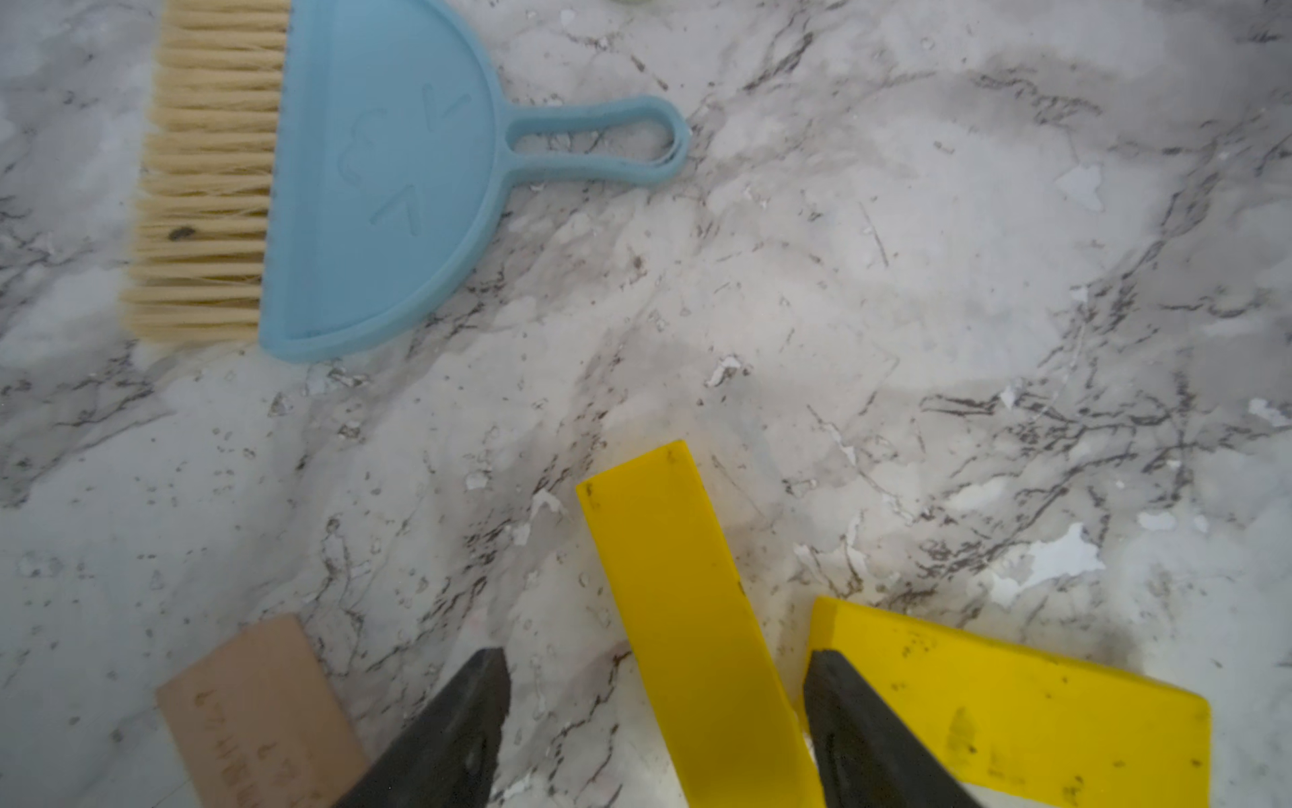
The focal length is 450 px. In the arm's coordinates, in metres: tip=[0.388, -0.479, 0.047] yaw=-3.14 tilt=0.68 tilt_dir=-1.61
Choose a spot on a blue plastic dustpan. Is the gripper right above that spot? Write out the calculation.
Blue plastic dustpan: at (397, 163)
Where the gripper would land: (651, 657)
Offset right in the picture ≈ -0.077 m
Offset up in the picture ≈ 0.127 m
Picture right, in the arm's axes = (cos(yaw), sin(yaw)) = (cos(-3.14), sin(-3.14)) = (-1.000, -0.002)
Picture up, in the arm's axes = (-sin(yaw), cos(yaw)) = (0.002, -1.000)
Move = offset right × picture right + offset up × picture up = -0.077 × (-1.000, -0.002) + 0.127 × (0.002, -1.000) = (0.077, -0.127) m
New position = tip + move = (0.388, -0.479) + (0.077, -0.127) = (0.465, -0.606) m
Distance to move = √(0.077² + (-0.127)²) = 0.149 m
Lined up (within 0.02 m)? 0.149 ≥ 0.02, so no
